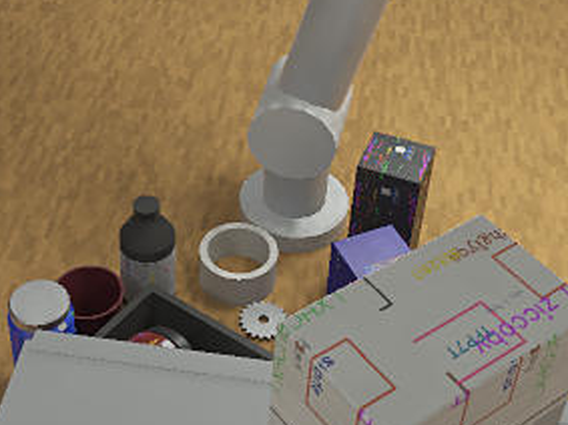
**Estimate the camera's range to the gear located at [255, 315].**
1.3 m

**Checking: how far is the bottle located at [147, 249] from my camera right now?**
1.2 m

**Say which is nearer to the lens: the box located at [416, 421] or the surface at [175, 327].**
the box located at [416, 421]

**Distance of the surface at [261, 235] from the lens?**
1.4 m

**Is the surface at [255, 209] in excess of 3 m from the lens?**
no

